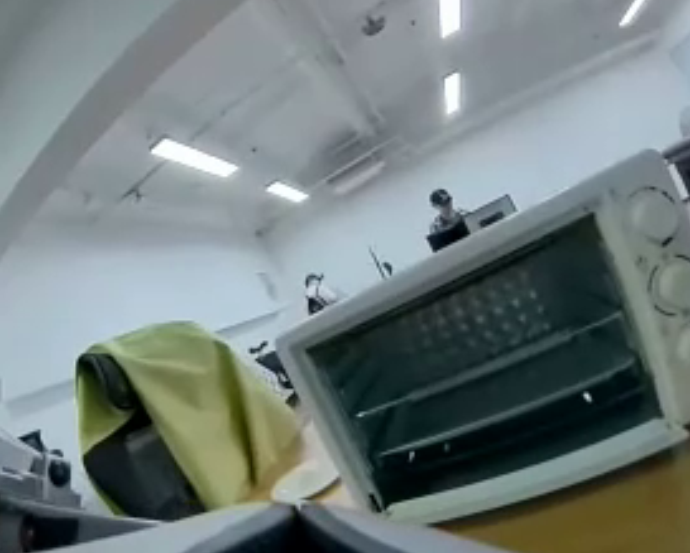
**Which of the point at (178,213) or the point at (420,405) is the shorter distance from the camera?**
point at (420,405)

**Depth to the point at (94,276), please. Give it in metres. A rough figure will do.**
3.2

**is the point at (261,167) further away than 9m from cam**
no

**What is the direct line distance between the point at (94,276) and the point at (569,119), in metres? A rough figure will do.**
6.2

**is the point at (569,119) closer than 7m to the camera**
yes

